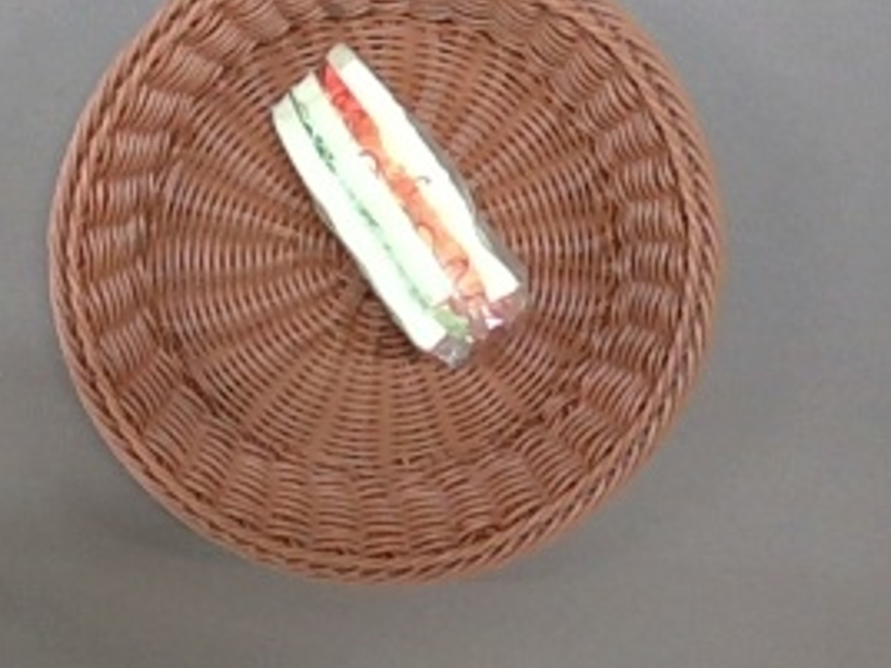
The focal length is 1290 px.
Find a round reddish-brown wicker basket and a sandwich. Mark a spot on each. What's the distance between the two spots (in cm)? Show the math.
Round reddish-brown wicker basket: pixel (194, 357), depth ≈ 61.8 cm
Sandwich: pixel (390, 204), depth ≈ 51.9 cm
Gap across the image ≈ 10.7 cm
Depth gap = 61.8 - 51.9 = 9.9 cm
Total distance = √(gap across the image² + depth gap²) = √(10.7² + 9.9²) = 14.6 cm
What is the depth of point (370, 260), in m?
0.52
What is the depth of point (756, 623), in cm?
65.3
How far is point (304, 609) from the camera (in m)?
0.66
